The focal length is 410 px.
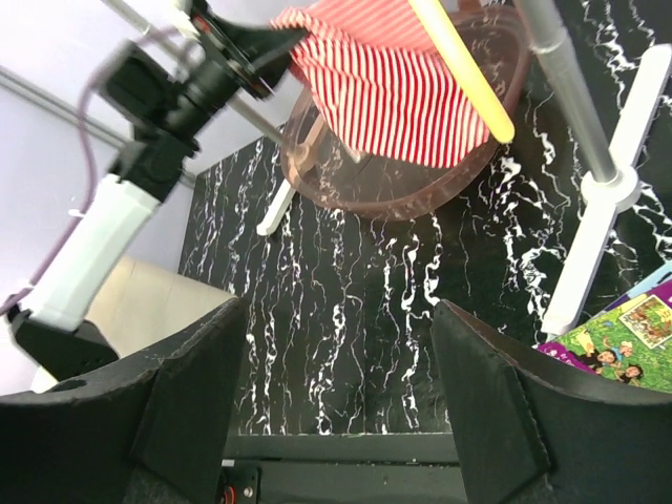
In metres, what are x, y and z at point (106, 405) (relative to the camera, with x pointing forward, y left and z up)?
(0.063, 0.036, -0.023)

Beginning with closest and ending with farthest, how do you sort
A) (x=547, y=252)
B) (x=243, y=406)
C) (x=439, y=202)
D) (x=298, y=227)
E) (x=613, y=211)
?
(x=613, y=211)
(x=547, y=252)
(x=439, y=202)
(x=243, y=406)
(x=298, y=227)

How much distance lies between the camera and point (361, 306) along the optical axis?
66.4 centimetres

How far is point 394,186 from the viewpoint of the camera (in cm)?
71.2

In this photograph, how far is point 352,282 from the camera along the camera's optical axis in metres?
0.69

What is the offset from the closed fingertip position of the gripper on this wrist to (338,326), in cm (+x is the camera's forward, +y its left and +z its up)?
(53.0, 0.1, -9.5)

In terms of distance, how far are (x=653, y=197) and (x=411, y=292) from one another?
318 millimetres

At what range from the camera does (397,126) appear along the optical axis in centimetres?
49.3

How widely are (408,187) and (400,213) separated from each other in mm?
108

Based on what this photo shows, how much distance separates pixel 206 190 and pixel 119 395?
1.14m

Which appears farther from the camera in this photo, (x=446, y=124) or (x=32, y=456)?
(x=446, y=124)

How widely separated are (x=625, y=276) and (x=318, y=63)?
42.0cm

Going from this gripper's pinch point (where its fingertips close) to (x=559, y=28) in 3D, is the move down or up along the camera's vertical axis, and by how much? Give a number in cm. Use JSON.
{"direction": "up", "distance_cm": 18.9}

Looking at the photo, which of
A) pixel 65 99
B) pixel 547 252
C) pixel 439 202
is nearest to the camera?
pixel 547 252

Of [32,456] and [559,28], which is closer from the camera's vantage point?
[32,456]

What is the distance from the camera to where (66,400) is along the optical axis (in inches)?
2.40

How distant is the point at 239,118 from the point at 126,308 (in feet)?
1.78

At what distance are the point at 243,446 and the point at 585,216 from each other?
0.64 metres

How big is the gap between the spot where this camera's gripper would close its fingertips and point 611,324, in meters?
0.38

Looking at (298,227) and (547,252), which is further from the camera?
(298,227)

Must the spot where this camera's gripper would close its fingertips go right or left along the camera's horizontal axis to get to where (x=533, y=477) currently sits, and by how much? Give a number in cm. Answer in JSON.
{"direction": "right", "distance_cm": 3.6}

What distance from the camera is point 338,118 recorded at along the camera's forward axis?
1.627 ft

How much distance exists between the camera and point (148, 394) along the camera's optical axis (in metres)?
0.08

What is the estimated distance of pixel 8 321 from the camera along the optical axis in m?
0.45

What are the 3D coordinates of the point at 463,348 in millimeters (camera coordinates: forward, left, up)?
(111, -33, -25)

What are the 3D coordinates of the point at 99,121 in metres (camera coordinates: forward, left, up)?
(0.996, 0.590, 0.331)

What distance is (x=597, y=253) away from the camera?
1.510 ft
